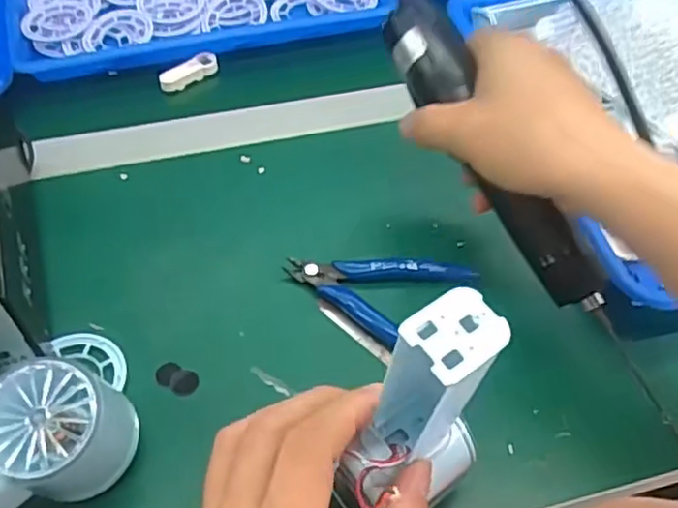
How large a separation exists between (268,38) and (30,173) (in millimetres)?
229

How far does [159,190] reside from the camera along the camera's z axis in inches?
18.60

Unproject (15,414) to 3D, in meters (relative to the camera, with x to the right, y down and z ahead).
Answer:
(-0.145, 0.072, 0.305)

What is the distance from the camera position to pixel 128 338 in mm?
397

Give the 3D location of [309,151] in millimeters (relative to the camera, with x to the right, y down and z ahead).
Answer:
(-22, -75, 495)

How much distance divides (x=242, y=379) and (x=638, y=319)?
0.788ft

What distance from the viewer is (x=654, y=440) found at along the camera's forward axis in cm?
35.7

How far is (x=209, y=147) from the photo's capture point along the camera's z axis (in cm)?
50.0

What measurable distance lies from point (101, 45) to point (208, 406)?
1.135 feet

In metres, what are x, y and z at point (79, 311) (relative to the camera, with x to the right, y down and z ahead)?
(-0.155, 0.034, 0.408)

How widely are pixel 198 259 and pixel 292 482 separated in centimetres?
21.6

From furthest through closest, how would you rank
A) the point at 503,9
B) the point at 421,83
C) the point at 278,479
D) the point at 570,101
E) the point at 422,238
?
1. the point at 503,9
2. the point at 422,238
3. the point at 421,83
4. the point at 570,101
5. the point at 278,479

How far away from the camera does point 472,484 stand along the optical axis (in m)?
0.36

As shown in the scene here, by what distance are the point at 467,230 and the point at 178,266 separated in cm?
19.4

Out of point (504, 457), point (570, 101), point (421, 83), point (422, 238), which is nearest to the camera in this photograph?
point (570, 101)

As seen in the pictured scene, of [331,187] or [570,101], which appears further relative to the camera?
[331,187]

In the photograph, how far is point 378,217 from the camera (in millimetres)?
471

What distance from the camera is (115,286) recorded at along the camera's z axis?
1.385ft

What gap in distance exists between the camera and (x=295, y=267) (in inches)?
16.70

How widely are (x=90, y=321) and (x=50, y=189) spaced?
0.11 meters

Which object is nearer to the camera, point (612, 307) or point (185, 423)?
point (185, 423)

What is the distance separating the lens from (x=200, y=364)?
1.274 ft
